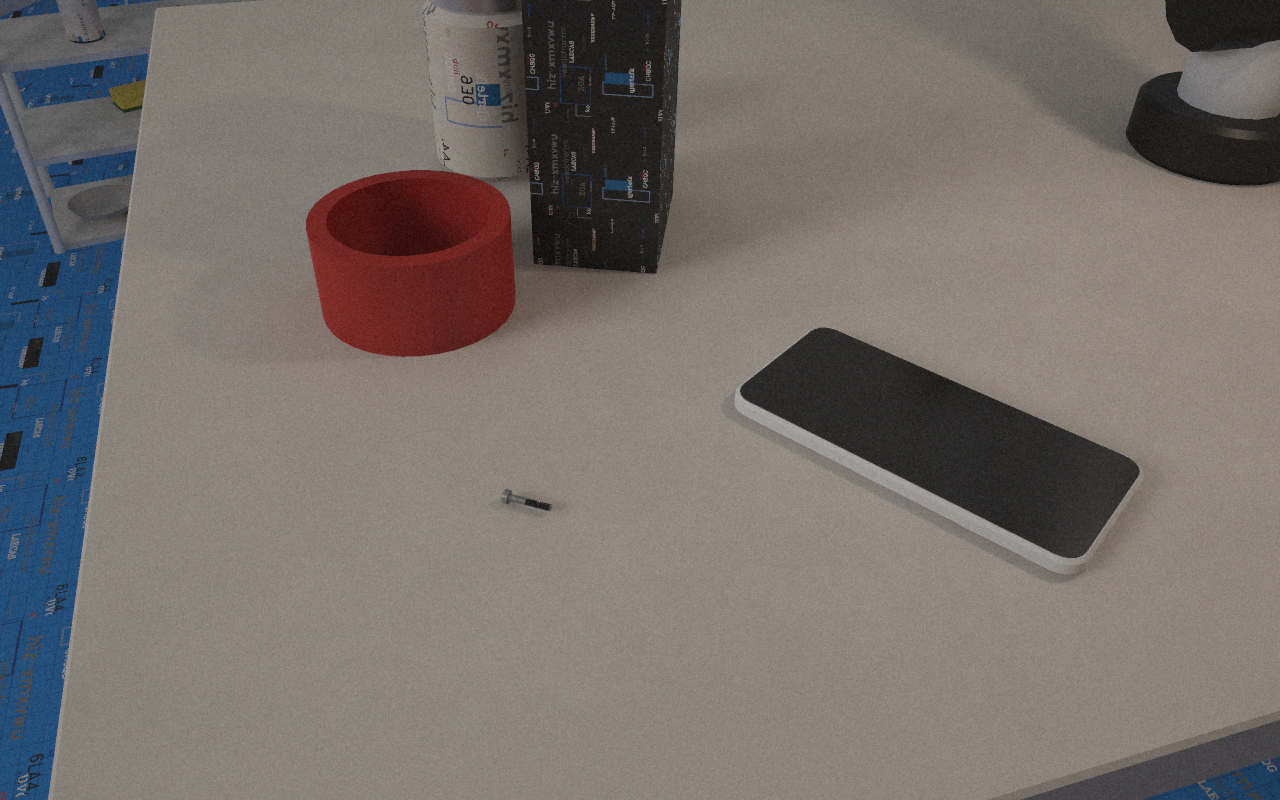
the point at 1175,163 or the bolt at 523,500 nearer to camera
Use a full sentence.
Looking at the point at 1175,163 and the bolt at 523,500, the camera sits closer to the bolt at 523,500.
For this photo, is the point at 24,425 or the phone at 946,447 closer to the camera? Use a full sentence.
Of the point at 24,425 and the phone at 946,447, the camera is closer to the phone at 946,447.
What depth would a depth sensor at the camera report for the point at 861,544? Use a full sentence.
The camera's distance to the point at 861,544 comes out to 39.6 cm.
